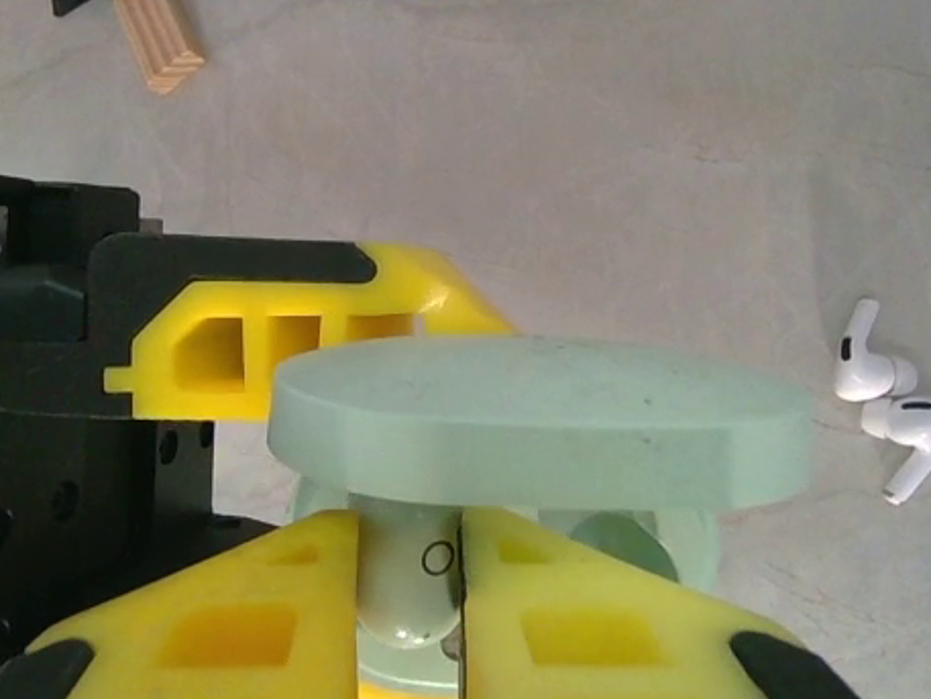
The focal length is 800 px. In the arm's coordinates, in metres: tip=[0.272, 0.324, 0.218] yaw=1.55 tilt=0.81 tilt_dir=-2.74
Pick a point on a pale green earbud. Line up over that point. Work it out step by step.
Pale green earbud: pixel (416, 575)
Spot straight below the gripper: (408, 553)
Gap right in the image: about 0.003 m
Gap up in the image: about -0.002 m
Image right, in the arm's axes = (cos(yaw), sin(yaw)) = (cos(1.55), sin(1.55)) = (0.021, 1.000)
Image up, in the arm's axes = (-sin(yaw), cos(yaw)) = (-1.000, 0.021)
Move = gap right * image right + gap up * image up = 0.003 * (0.021, 1.000) + (-0.002) * (-1.000, 0.021) = (0.002, 0.003) m
New position = tip + move = (0.272, 0.324) + (0.002, 0.003) = (0.274, 0.327) m
Distance to move = sqrt(0.002^2 + 0.003^2) = 0.004 m
Already lined up (within 0.02 m)? 0.004 < 0.02, so yes
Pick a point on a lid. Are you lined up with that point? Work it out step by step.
Lid: pixel (538, 422)
Spot straight below the gripper: (408, 553)
Gap right in the image: about 0.022 m
Gap up in the image: about 0.013 m
Image right, in the arm's axes = (cos(yaw), sin(yaw)) = (cos(1.55), sin(1.55)) = (0.021, 1.000)
Image up, in the arm's axes = (-sin(yaw), cos(yaw)) = (-1.000, 0.021)
Move = gap right * image right + gap up * image up = 0.022 * (0.021, 1.000) + 0.013 * (-1.000, 0.021) = (-0.013, 0.022) m
New position = tip + move = (0.272, 0.324) + (-0.013, 0.022) = (0.259, 0.346) m
Distance to move = sqrt((-0.013)^2 + 0.022^2) = 0.026 m
Lined up (within 0.02 m)? 0.026 >= 0.02, so no
